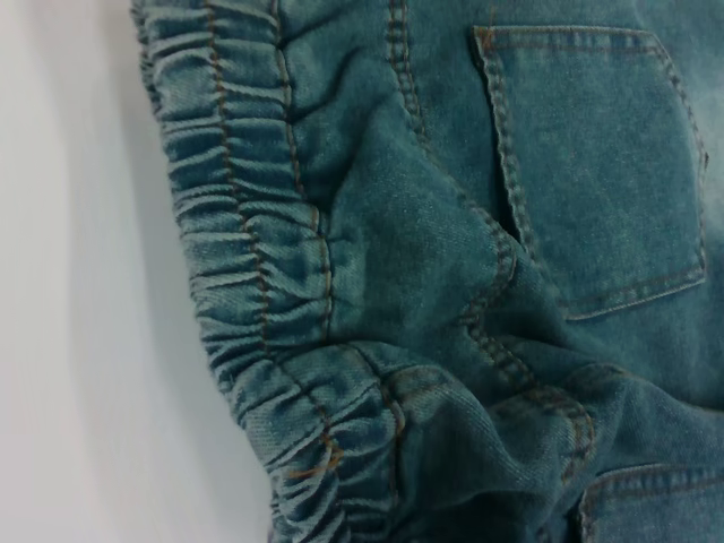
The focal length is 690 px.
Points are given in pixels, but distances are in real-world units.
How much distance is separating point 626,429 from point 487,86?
5.12 inches

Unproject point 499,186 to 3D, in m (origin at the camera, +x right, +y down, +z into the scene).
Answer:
(0.053, -0.033, 0.254)

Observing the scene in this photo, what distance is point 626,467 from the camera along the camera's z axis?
24.3 centimetres

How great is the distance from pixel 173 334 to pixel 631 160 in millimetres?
189

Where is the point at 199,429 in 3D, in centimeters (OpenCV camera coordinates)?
(-4.3, 4.3, 19.4)

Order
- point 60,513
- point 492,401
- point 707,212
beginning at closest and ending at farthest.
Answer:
point 60,513 → point 492,401 → point 707,212

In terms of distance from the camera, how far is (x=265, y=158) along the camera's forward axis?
0.20 meters

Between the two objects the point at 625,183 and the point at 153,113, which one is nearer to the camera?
the point at 153,113

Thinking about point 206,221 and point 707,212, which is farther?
point 707,212

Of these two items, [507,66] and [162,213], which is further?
[507,66]

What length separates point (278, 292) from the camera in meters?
0.20

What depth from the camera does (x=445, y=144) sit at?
0.797 feet

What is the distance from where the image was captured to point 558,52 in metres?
0.27

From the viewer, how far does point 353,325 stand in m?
0.21

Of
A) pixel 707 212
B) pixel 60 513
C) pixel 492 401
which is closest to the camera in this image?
pixel 60 513

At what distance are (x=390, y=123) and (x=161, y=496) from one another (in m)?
0.13

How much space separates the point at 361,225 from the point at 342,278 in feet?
0.06

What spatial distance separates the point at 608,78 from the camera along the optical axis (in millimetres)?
278

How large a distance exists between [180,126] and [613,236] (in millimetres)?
165

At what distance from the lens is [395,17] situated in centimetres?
23.6

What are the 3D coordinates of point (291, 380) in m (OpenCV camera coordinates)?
(-0.018, 0.030, 0.192)

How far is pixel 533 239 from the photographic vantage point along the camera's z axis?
0.25 meters

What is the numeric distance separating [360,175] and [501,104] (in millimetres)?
76
